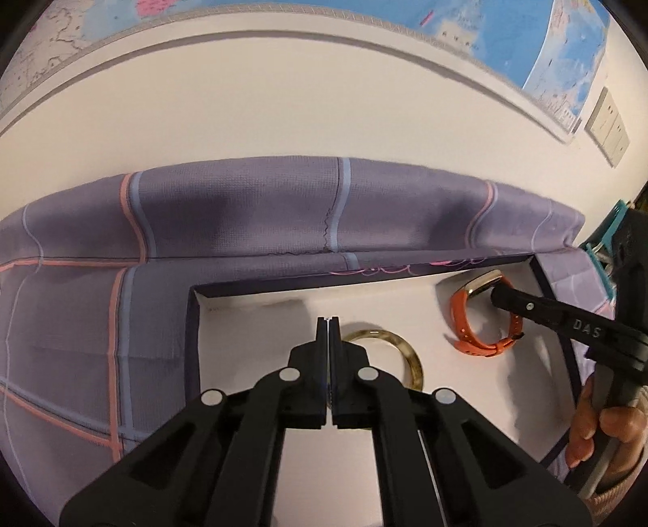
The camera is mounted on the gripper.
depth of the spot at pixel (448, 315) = 166mm
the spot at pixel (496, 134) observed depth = 175mm
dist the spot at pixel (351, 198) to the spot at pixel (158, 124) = 158mm
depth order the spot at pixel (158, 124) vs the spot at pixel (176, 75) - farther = the spot at pixel (158, 124)
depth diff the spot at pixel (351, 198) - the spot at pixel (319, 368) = 112mm
